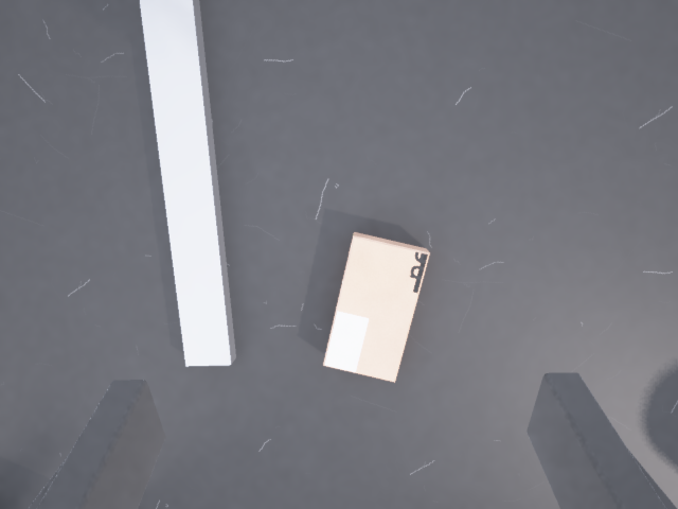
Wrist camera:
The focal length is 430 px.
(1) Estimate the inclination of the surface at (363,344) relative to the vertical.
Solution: 90 degrees
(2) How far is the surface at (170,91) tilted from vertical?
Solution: 90 degrees
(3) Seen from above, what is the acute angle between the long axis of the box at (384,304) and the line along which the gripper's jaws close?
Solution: 76 degrees
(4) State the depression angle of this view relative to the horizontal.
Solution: 79 degrees
